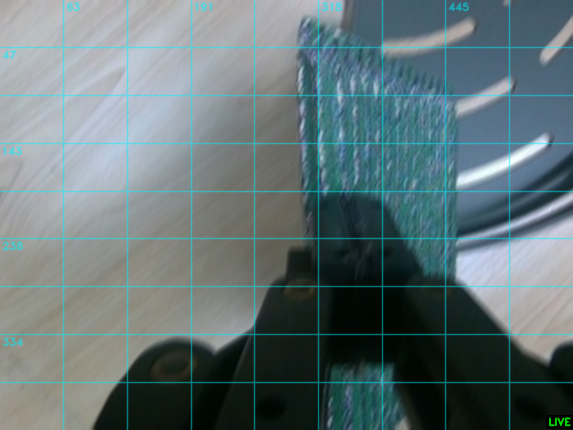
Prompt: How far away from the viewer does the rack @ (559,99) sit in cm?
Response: 21.6

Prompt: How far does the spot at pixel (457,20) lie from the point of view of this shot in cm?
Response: 21.1

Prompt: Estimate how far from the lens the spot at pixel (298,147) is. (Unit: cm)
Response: 21.6

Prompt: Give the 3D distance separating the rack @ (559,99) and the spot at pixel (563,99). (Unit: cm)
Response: 0.2

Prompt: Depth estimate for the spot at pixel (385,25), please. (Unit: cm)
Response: 21.1

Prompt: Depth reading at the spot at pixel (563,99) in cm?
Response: 21.6

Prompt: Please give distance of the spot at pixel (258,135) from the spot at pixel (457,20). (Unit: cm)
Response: 12.9

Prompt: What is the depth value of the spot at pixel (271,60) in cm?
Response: 21.2

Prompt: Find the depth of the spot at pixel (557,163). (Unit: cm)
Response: 21.9

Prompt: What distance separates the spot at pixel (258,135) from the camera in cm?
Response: 21.6

